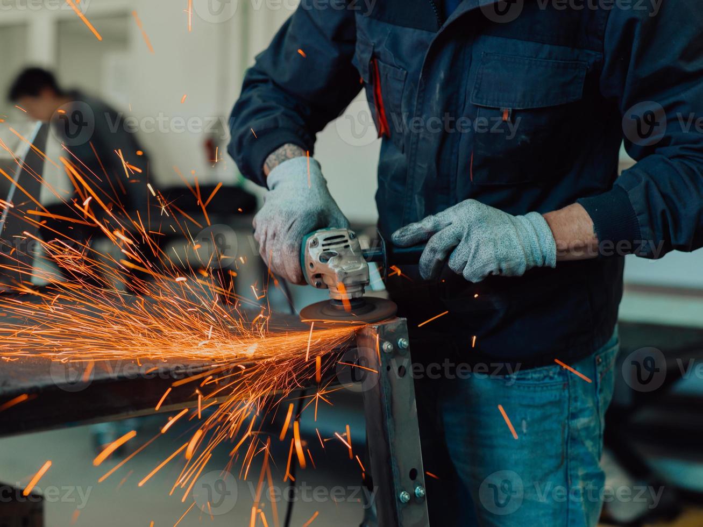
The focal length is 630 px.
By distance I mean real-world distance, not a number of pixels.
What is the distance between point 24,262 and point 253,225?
62 cm

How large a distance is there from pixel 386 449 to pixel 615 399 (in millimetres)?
1729

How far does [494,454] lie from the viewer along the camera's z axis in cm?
128

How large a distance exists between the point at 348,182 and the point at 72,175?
66.9 inches

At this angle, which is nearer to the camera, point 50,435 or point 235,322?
point 235,322

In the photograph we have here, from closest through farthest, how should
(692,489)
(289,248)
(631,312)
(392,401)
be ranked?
1. (392,401)
2. (289,248)
3. (692,489)
4. (631,312)

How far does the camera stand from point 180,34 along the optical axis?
4750mm

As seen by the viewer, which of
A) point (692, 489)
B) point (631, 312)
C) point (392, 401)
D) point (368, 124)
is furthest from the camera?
point (368, 124)

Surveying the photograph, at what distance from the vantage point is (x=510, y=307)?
49.3 inches

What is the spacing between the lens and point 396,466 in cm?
97

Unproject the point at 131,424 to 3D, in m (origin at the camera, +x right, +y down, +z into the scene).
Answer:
(-1.19, 0.87, 3.39)

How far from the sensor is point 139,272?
3605 mm

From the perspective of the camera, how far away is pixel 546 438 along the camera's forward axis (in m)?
1.26

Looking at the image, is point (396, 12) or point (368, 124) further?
point (368, 124)

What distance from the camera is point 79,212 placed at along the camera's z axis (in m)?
3.58

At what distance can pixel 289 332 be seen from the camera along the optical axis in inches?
45.7

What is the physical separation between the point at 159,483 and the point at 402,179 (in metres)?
2.27

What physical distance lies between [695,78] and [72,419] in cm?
117

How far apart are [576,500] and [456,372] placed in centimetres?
35

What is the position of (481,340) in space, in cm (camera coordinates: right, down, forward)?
(26, 16, 128)

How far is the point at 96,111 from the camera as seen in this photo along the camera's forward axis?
12.7ft

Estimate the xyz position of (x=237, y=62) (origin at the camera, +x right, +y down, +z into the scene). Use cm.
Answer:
(-80, -141, 441)

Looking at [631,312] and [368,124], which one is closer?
[631,312]
